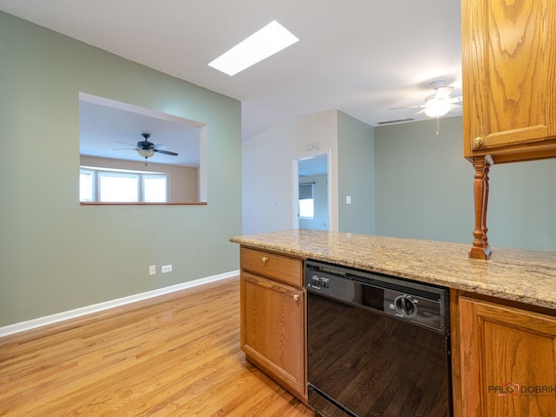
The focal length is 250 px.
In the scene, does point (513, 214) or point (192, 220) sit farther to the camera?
point (513, 214)

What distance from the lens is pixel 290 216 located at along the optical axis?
4.83 meters

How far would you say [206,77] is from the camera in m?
3.17

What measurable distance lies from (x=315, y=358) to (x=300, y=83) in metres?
3.21

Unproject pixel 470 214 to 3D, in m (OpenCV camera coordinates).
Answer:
(3.27, 0.10, 4.43)

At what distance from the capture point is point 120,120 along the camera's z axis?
416 cm

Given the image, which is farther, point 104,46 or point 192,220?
point 192,220

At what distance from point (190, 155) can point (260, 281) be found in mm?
6240

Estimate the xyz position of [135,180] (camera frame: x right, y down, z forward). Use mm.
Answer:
(-4348, -858, 7536)

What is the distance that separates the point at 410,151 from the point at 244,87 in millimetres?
3393

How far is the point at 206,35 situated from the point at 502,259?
2802 millimetres

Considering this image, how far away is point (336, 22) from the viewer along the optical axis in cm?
226

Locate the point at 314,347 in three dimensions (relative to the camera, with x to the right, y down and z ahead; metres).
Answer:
(0.18, 0.70, 1.27)

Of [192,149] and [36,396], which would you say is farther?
[192,149]

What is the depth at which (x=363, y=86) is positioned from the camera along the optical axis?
350 centimetres

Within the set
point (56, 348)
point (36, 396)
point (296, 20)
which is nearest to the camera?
point (36, 396)

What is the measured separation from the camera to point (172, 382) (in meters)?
1.54

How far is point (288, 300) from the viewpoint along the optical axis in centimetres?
139

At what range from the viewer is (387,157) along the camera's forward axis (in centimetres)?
518

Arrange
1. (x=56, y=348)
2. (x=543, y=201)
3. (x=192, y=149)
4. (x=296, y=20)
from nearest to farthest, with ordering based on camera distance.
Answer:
(x=56, y=348) < (x=296, y=20) < (x=543, y=201) < (x=192, y=149)

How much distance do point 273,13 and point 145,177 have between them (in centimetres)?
691

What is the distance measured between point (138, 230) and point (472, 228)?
522cm

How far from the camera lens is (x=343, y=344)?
3.83 ft
